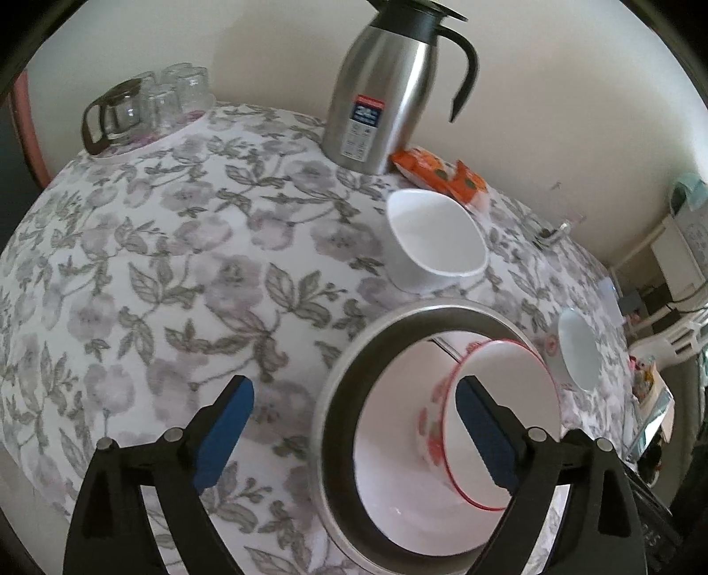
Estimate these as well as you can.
Input: How far off is the spot at (444, 396) from whoever took this picture, in millimeters?
Output: 136 millimetres
Input: What distance separates the spot at (444, 396) from the spot at (259, 308), in millimeters?
Output: 172 millimetres
Input: Does the spot at (252, 523) or the spot at (529, 258) sit farther from the camera?
Output: the spot at (529, 258)
Input: From the camera's point of view, which is nearer: the spot at (496, 103) or the spot at (259, 308)?
Output: the spot at (259, 308)
Input: What is the depth separation between the spot at (414, 293) and the spot at (363, 177), the farther of the two, in millimeters?
Output: 72 millimetres
